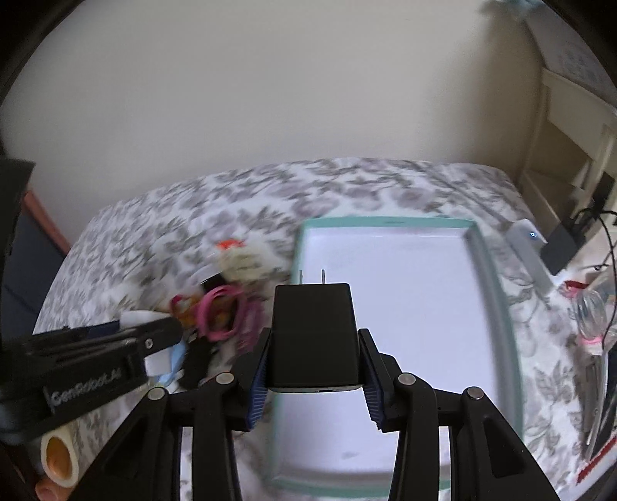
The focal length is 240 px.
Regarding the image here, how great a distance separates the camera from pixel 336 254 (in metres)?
0.291

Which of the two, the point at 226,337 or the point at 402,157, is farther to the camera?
the point at 402,157

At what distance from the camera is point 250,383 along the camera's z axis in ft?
0.242

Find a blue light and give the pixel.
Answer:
[532,235]

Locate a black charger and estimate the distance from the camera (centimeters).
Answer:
[314,335], 10.1 centimeters

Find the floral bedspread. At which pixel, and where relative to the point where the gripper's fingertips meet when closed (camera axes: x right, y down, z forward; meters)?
[154,231], offset (-0.329, -0.120, 0.280)

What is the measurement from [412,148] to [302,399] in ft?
1.550

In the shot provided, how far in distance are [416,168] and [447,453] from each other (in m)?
0.435

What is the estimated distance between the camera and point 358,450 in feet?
0.539

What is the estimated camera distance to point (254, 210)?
371mm

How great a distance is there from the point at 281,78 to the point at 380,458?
0.564 metres

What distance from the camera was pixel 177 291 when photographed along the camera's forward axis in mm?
304

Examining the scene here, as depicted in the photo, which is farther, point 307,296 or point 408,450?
point 307,296

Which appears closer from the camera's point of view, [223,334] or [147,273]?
[223,334]

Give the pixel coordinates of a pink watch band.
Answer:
[219,314]

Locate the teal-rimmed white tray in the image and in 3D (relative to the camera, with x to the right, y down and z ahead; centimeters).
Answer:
(497, 308), at (20.3, 4.0, 20.1)

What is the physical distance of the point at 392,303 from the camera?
0.795ft

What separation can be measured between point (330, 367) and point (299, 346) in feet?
0.054

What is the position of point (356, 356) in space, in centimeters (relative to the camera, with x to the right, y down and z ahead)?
(1.9, 3.6, 9.5)

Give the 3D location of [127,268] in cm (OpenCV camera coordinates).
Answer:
(-36.1, -0.6, 36.0)

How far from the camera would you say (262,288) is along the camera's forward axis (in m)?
0.285

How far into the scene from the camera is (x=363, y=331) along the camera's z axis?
0.107m
